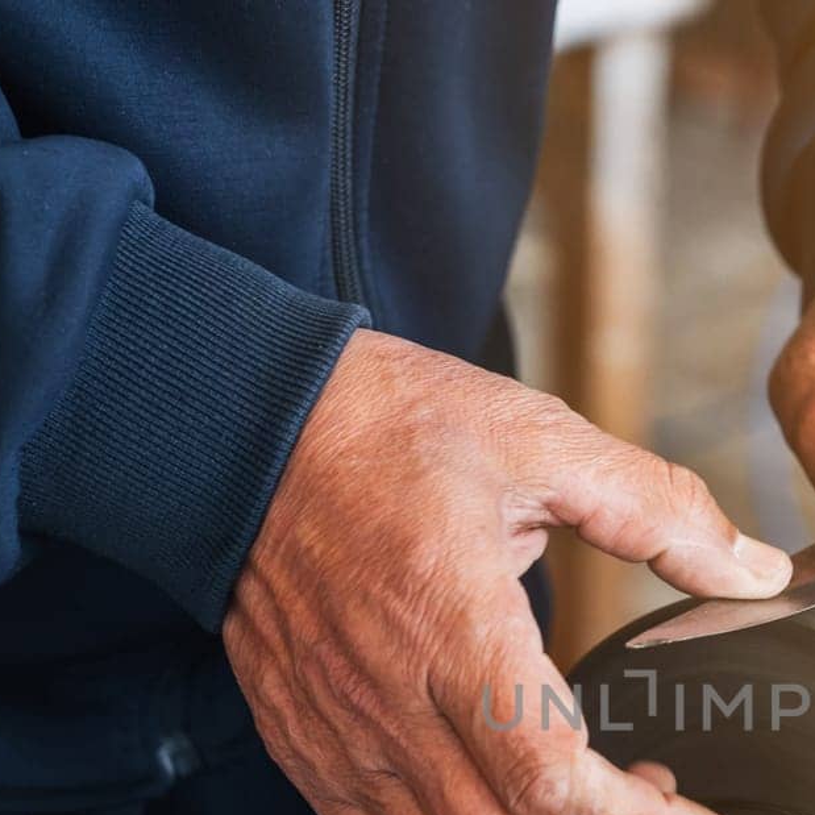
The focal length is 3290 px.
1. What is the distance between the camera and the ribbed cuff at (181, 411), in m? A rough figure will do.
Approximately 0.82 m
